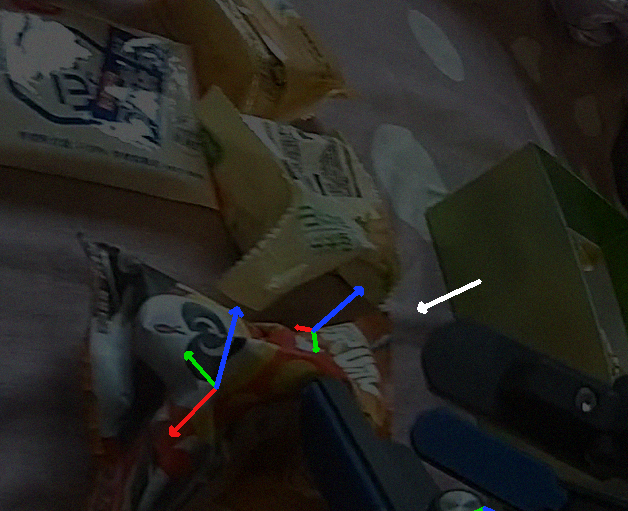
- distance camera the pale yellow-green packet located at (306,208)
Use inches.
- 7.5 inches or so.
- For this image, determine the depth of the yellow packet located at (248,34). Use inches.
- Estimated at 8.8 inches.
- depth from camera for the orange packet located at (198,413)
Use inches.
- Estimated at 4.5 inches.
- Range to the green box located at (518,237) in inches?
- Maybe 11.1 inches.
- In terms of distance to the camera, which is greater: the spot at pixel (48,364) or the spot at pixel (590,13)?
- Probably the spot at pixel (590,13).
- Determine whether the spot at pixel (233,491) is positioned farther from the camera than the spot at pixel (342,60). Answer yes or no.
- No.
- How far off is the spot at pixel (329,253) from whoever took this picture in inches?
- Roughly 7.6 inches.
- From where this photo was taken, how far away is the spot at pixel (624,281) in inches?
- I'd estimate 16.5 inches.
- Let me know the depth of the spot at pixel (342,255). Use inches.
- That's 7.9 inches.
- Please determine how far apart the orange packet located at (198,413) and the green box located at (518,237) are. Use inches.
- I get 8.3 inches.
